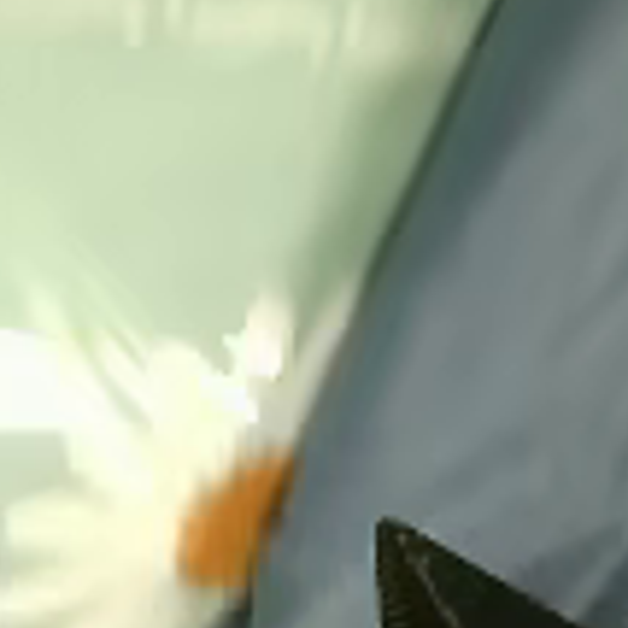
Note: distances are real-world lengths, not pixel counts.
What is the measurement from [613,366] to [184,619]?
0.120 metres

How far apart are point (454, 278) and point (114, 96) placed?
0.096m

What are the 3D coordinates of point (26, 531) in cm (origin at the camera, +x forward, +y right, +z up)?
(26.3, -5.4, -4.1)

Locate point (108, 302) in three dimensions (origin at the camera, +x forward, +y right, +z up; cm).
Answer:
(24.5, -3.6, 0.2)

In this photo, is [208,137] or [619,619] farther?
[619,619]

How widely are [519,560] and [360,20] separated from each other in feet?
0.577

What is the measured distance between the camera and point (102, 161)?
0.229 meters

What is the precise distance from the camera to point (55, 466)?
0.848 feet

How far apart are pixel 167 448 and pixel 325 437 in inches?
1.56

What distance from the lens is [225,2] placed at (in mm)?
228

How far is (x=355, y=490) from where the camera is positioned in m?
0.314

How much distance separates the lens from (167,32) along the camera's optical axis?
0.224 metres

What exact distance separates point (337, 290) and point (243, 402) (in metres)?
0.029

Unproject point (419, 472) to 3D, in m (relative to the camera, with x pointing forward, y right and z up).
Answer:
(0.324, 0.024, -0.036)

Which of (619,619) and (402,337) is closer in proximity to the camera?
(402,337)

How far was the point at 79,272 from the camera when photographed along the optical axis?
23.8cm

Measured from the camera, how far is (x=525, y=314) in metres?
0.313

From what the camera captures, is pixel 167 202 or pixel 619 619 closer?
pixel 167 202

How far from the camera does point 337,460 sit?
11.98 inches

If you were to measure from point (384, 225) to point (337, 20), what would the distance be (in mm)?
47

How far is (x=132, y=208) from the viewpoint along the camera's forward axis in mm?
238
